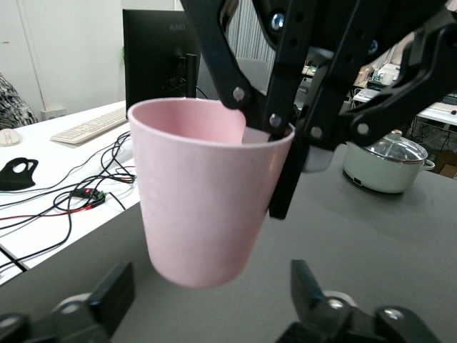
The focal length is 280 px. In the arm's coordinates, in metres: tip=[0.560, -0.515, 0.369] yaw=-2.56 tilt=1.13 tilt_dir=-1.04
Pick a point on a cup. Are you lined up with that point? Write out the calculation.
Cup: pixel (203, 192)
Going straight down, the gripper lands at: (213, 279)
Offset right in the picture ≈ -0.009 m
Offset up in the picture ≈ -0.006 m, after correcting for the viewing angle (in raw pixels, the point is above the landing spot)
Picture right, in the arm's axes = (cos(yaw), sin(yaw)) = (cos(-2.56), sin(-2.56)) = (-0.836, -0.549)
Picture up, in the arm's axes = (-sin(yaw), cos(yaw)) = (0.549, -0.836)
Move = offset right × picture right + offset up × picture up = -0.009 × (-0.836, -0.549) + (-0.006) × (0.549, -0.836) = (0.004, 0.010) m
Target = tip + move = (0.560, -0.515) + (0.004, 0.010) = (0.564, -0.505) m
Distance to move = √(0.004² + 0.010²) = 0.011 m
Lined up (within 0.02 m)? 0.011 < 0.02, so yes
